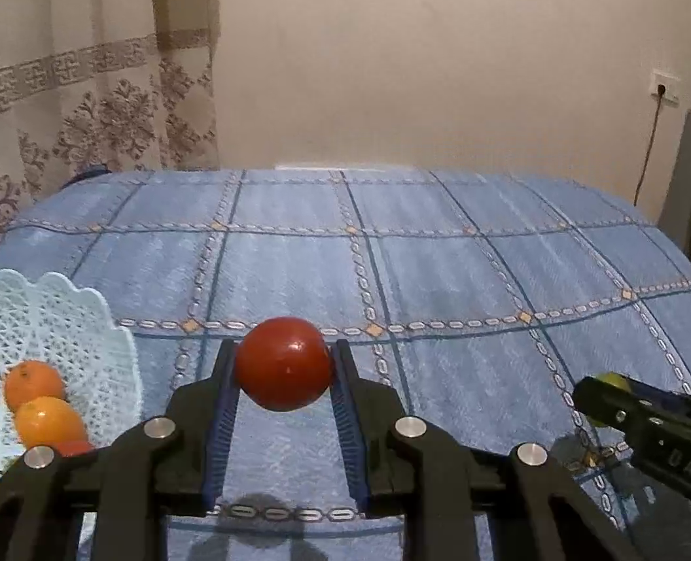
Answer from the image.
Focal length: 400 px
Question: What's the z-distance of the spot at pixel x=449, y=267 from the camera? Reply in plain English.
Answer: 34.7cm or so.

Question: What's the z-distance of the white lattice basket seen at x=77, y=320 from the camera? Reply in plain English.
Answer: 20.1cm or so.

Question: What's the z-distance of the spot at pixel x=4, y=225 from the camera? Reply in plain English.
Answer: 32.3cm or so.

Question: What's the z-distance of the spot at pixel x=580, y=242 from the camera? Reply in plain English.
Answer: 39.3cm or so.

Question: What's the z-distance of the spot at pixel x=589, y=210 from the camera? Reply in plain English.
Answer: 45.7cm or so.

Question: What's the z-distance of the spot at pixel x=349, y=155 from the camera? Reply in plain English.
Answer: 110.6cm or so.

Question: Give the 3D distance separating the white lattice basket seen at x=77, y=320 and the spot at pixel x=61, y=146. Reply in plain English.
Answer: Just about 42.4cm.

